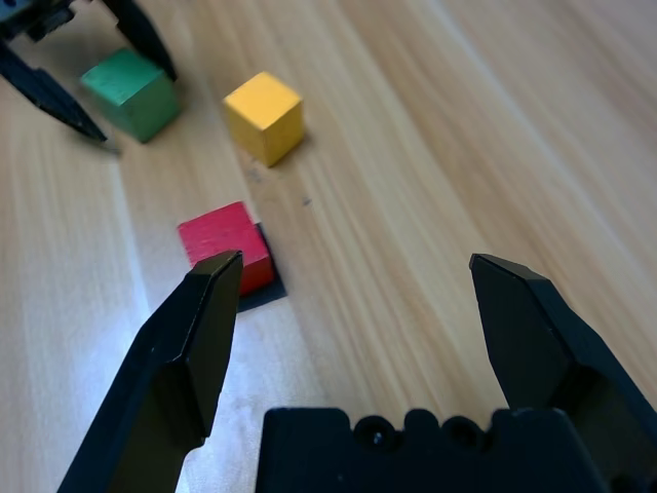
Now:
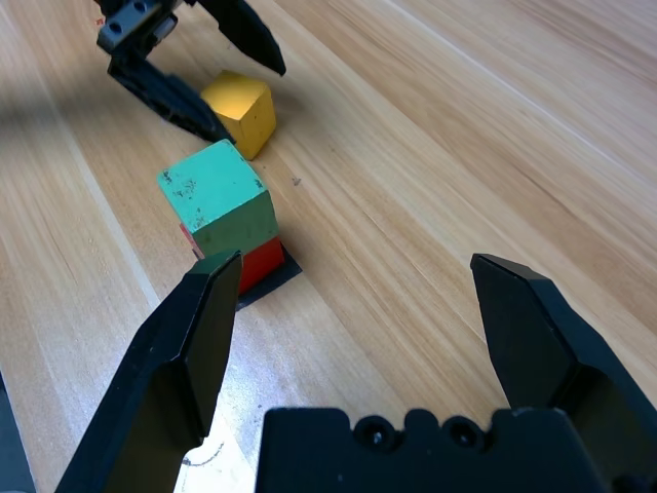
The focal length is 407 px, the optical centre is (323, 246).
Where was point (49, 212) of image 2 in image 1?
[65, 173]
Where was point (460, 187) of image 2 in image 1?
[467, 247]
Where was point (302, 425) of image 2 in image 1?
on the gripper
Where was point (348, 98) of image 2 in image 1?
[382, 125]
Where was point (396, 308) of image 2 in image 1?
[368, 357]
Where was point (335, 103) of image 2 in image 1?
[367, 127]
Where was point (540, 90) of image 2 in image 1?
[579, 164]
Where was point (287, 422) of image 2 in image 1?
on the gripper
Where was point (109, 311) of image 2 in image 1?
[95, 287]
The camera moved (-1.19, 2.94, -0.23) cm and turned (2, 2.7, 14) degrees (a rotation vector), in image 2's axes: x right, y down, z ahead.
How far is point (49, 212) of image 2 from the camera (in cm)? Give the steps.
In image 1: (65, 173)
Lens distortion: small
With the camera's turn undone = (65, 173) rotated by (-2, -2.7, -14) degrees = (30, 254)
Shift in y = 254 - 212 = 42 px
Pixels from centre = 254 - 246 = 8 px
Depth = (focal length × move down - pixels from centre × move ahead) / shift = (407 × 2.94 - 8 × (-0.23)) / 42 = (1196.58 - (-1.84)) / 42 = 1198.42 / 42 = 28.5 cm
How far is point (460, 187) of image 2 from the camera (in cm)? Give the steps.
In image 1: (467, 247)
Lens distortion: small
With the camera's turn undone = (467, 247) rotated by (-2, -2.7, -14) degrees = (444, 229)
Shift in y = 229 - 187 = 42 px
Pixels from centre = 229 - 246 = -17 px
Depth = (focal length × move down - pixels from centre × move ahead) / shift = (407 × 2.94 - (-17) × (-0.23)) / 42 = (1196.58 - 3.91) / 42 = 1192.67 / 42 = 28.4 cm
